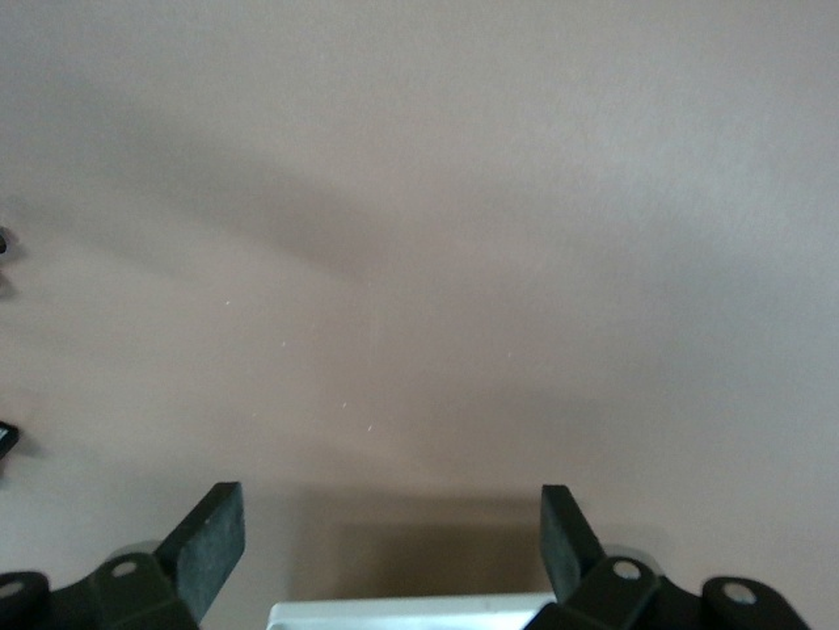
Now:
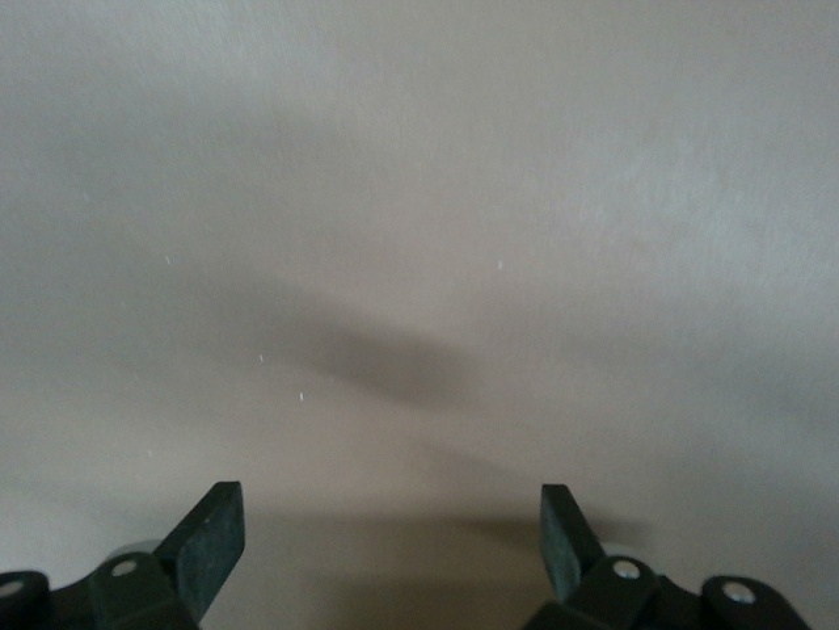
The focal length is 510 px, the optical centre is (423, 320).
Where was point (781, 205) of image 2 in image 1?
[686, 324]
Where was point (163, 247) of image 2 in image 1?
[283, 336]
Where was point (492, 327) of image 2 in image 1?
[500, 388]
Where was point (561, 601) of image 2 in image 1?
on the gripper
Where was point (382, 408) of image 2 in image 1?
[424, 434]
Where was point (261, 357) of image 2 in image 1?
[345, 403]
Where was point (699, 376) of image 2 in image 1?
[626, 417]
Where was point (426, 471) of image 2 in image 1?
[449, 470]
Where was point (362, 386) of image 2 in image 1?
[412, 421]
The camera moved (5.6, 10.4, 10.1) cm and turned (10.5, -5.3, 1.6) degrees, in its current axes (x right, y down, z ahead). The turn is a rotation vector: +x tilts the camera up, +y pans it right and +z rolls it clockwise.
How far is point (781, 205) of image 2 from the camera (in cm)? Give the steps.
Match in image 1: (686, 324)
Lens distortion: small
With the camera's turn undone = (686, 324) rotated by (-10.5, 5.3, -1.6) degrees = (756, 413)
Shift in y = 413 − 205 = 208 px
Pixels from centre = 413 − 320 = 93 px
Depth = (focal length × move down − pixels from centre × move ahead) ÷ shift = (510 × 10.4 − 93 × 10.1) ÷ 208 = (5304 − 939.3) ÷ 208 = 4364.7 ÷ 208 = 21.0 cm
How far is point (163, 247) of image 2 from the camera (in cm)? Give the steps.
Match in image 1: (283, 336)
Lens distortion: small
With the camera's turn undone = (283, 336) rotated by (-10.5, 5.3, -1.6) degrees = (332, 433)
Shift in y = 433 − 247 = 186 px
Pixels from centre = 433 − 320 = 113 px
Depth = (focal length × move down − pixels from centre × move ahead) ÷ shift = (510 × 10.4 − 113 × 10.1) ÷ 186 = (5304 − 1141.3) ÷ 186 = 4162.7 ÷ 186 = 22.4 cm
